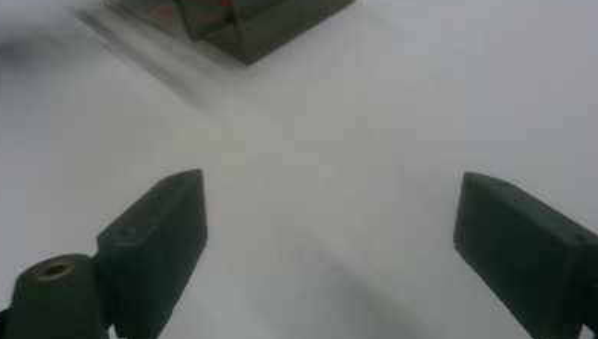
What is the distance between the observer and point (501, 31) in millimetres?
254

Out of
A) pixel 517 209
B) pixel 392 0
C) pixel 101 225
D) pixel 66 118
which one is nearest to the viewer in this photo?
pixel 517 209

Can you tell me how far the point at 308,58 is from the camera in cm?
25.6

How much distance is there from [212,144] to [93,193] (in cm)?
7.5

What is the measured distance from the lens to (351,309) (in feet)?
0.470

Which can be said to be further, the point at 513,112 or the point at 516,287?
the point at 513,112

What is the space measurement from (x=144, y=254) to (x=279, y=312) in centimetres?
9.4

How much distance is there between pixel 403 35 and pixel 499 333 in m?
0.216

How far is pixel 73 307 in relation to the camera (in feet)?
0.170

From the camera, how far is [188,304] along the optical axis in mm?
151

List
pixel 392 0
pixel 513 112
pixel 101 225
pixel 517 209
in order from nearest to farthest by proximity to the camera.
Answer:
pixel 517 209
pixel 101 225
pixel 513 112
pixel 392 0

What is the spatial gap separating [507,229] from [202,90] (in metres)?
0.218

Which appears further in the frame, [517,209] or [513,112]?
[513,112]

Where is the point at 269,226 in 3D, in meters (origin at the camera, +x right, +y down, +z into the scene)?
(-0.015, 0.029, 0.171)

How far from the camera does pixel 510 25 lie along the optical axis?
0.846ft

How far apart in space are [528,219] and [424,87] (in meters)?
0.170

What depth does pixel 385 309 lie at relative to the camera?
0.466 feet

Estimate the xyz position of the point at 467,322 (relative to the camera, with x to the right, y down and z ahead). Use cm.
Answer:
(6.9, 6.3, 13.6)

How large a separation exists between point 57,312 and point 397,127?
188 mm

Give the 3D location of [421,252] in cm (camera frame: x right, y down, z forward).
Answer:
(5.7, 3.9, 15.5)

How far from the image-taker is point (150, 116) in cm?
23.2

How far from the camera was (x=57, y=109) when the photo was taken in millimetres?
248

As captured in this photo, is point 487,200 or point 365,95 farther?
point 365,95
